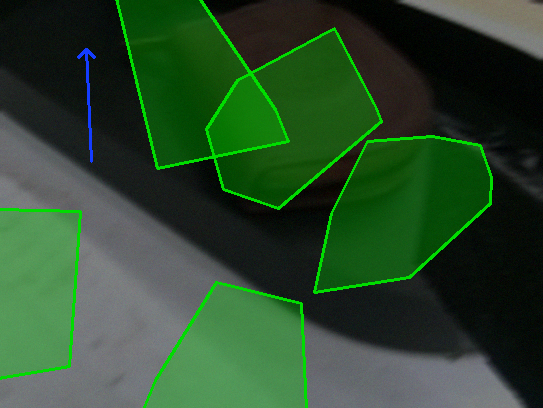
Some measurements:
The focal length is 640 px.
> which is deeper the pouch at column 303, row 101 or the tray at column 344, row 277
The pouch
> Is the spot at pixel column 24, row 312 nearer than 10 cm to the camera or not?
Nope
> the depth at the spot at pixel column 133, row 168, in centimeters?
Around 23 cm
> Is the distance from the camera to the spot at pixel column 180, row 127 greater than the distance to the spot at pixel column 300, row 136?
Yep
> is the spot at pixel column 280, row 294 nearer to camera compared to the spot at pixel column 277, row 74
Yep
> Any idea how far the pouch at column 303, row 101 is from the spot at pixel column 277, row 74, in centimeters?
Around 2 cm
